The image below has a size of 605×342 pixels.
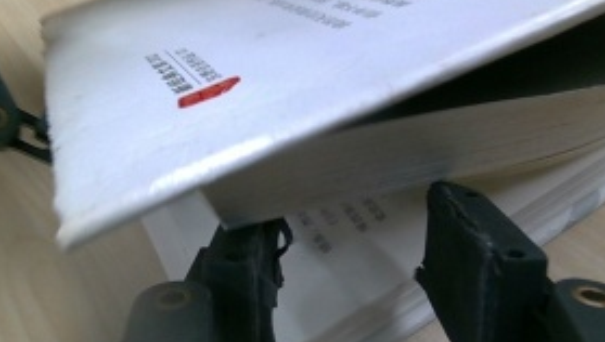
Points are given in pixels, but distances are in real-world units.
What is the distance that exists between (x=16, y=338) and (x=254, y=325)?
102 millimetres

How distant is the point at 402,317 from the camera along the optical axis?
0.373 feet

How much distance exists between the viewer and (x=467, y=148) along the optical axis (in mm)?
98

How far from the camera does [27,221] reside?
16.1 centimetres

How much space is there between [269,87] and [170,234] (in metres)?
0.10

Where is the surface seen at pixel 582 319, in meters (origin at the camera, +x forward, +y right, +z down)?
(0.061, 0.037, 0.020)

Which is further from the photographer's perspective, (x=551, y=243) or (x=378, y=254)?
(x=551, y=243)

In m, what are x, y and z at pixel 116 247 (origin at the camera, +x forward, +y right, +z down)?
(0.153, -0.060, 0.025)

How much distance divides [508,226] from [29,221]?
15.2cm

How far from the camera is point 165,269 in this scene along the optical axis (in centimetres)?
14.4

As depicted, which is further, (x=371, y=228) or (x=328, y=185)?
(x=371, y=228)

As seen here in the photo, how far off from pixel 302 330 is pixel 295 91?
0.06 meters

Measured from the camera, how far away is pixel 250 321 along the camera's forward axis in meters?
0.07

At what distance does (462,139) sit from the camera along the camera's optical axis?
9.6 cm

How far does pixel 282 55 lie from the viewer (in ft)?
0.25

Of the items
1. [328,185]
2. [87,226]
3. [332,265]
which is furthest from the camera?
[332,265]

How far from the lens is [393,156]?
90 millimetres

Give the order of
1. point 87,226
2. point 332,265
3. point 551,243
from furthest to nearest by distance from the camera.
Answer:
point 551,243 → point 332,265 → point 87,226

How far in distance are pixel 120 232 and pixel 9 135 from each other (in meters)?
0.06

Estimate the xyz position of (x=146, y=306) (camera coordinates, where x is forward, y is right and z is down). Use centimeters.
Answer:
(6.6, -2.2, 1.9)

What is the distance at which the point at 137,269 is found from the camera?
0.484 feet

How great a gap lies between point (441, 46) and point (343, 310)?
2.52 inches

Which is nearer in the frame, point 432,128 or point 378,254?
point 432,128
